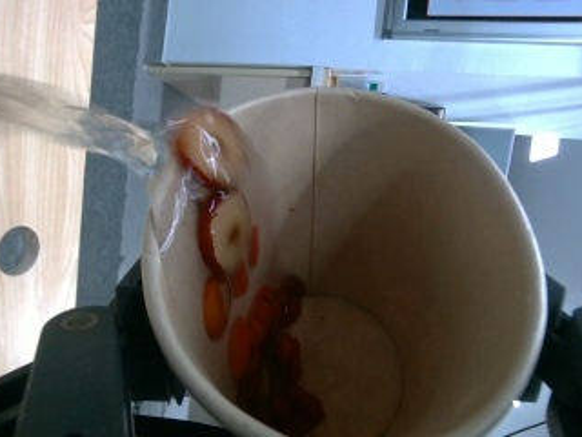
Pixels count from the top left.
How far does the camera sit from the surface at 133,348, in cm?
8 cm
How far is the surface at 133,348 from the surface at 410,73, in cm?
148 cm
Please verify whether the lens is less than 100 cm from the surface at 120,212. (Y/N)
N
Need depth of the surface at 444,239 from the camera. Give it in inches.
4 in
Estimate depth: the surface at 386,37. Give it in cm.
136 cm
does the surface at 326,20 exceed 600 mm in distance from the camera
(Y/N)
Y
